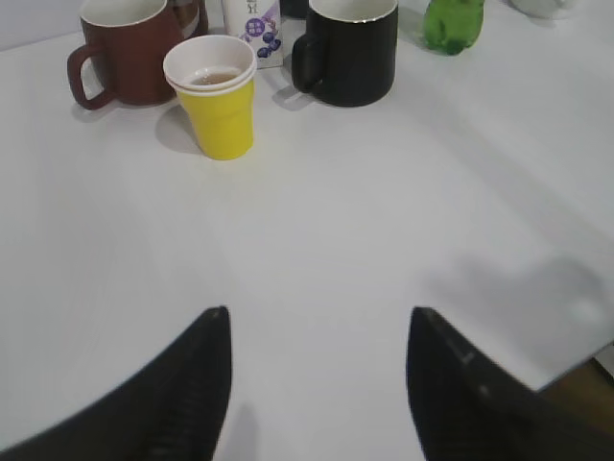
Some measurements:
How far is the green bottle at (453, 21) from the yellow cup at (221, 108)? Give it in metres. 0.268 metres
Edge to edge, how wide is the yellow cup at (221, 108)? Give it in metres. 0.057 metres
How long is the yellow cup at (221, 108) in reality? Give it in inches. 3.9 inches
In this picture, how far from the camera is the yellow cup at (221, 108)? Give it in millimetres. 363 millimetres
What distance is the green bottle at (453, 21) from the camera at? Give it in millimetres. 480 millimetres
